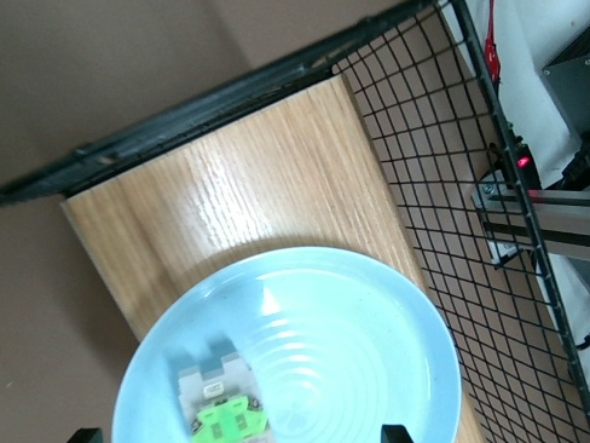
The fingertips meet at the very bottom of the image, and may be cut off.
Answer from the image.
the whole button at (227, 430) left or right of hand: left
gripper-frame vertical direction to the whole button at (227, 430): down
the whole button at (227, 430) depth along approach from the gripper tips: 57 millimeters
